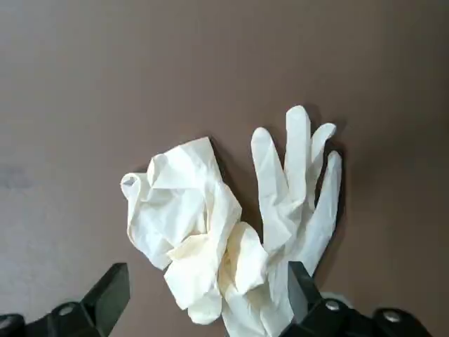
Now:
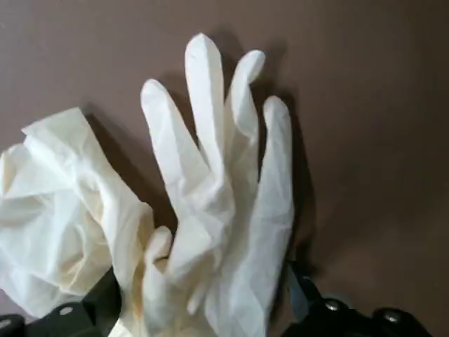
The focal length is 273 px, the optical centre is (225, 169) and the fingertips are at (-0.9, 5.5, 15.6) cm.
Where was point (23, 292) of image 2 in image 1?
[154, 249]
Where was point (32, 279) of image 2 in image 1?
[163, 242]
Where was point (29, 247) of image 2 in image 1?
[164, 221]
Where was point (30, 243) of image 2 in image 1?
[165, 219]
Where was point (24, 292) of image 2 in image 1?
[155, 249]
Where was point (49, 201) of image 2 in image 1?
[177, 194]
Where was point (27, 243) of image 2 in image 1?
[163, 219]
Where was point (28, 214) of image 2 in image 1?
[163, 200]
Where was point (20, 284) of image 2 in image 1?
[153, 244]
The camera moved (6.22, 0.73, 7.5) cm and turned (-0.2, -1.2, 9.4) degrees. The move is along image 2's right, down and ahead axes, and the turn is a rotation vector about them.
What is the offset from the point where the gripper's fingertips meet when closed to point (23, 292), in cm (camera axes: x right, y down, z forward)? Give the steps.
Match in image 1: (154, 249)
Lens distortion: small
Without the rotation = (154, 249) rotated by (0.2, 1.2, -9.4) degrees = (174, 258)
Disparity in x = 174 − 23 = 151 px
Pixels from centre = 174 − 225 = -51 px
Depth = (focal length × move right − pixels from centre × move ahead) ÷ disparity = (273 × 6.22 − (-51) × 7.5) ÷ 151 = (1698.06 − (-382.5)) ÷ 151 = 2080.56 ÷ 151 = 13.8 cm
Right of the camera = (x − centre x) × depth ÷ focal length = (23 − 225) × 13.8 ÷ 273 = -10.2 cm
Down from the camera = (y − centre y) × depth ÷ focal length = (292 − 169) × 13.8 ÷ 273 = 6.2 cm
Offset = (right, down, depth) − fingertips = (-10.2, 6.2, 13.8) − (-0.9, 5.5, 15.6) = (-9.3, 0.7, -1.8) cm
Is that point where the fingertips would close? no
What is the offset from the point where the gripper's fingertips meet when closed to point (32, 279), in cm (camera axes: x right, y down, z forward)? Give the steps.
Match in image 1: (163, 242)
Lens distortion: small
Without the rotation = (163, 242) rotated by (0.2, 1.2, -9.4) degrees = (182, 249)
Disparity in x = 182 − 32 = 150 px
Pixels from centre = 182 − 225 = -43 px
Depth = (focal length × move right − pixels from centre × move ahead) ÷ disparity = (273 × 6.22 − (-43) × 7.5) ÷ 150 = (1698.06 − (-322.5)) ÷ 150 = 2020.56 ÷ 150 = 13.5 cm
Right of the camera ≈ -9.7 cm
Down from the camera ≈ 5.5 cm
Offset = (right, down, depth) − fingertips = (-9.7, 5.5, 13.5) − (-0.9, 5.5, 15.6) = (-8.8, 0.0, -2.1) cm
Is that point where the fingertips would close? no
